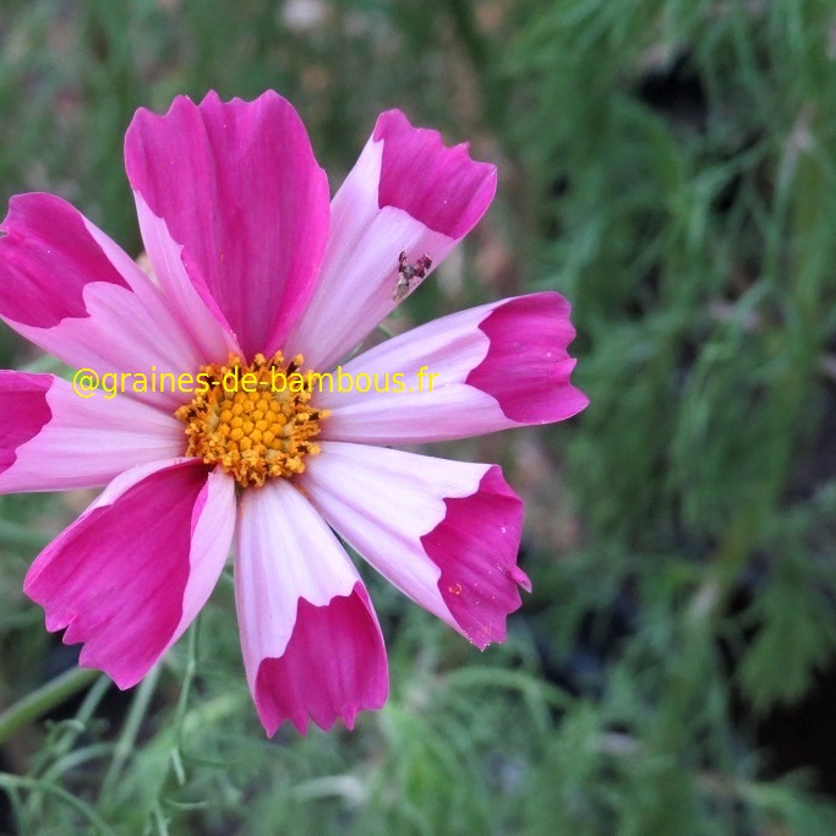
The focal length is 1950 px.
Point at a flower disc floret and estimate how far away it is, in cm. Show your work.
Pixel: (252, 419)
Endpoints: (178, 418), (326, 414)
Span in the image = sqrt((326 - 178)**2 + (418 - 414)**2) = 148 px
Actual span ~ 1.6 cm
Depth = focal length * actual span / span in the image = 1950 * 1.6 / 148 = 21.1 cm
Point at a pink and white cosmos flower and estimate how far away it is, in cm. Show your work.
Pixel: (269, 438)
Endpoints: (151, 115), (366, 706)
Span in the image = sqrt((366 - 151)**2 + (706 - 115)**2) = 629 px
Actual span ~ 6.7 cm
Depth = focal length * actual span / span in the image = 1950 * 6.7 / 629 = 20.8 cm
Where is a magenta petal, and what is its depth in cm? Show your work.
Pixel: (235, 207)
Endpoints: (184, 97), (284, 339)
Span in the image = sqrt((284 - 184)**2 + (339 - 97)**2) = 262 px
Actual span ~ 2.8 cm
Depth = focal length * actual span / span in the image = 1950 * 2.8 / 262 = 20.8 cm
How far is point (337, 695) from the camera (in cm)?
20.1
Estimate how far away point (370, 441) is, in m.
0.216
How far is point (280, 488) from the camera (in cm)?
21.3
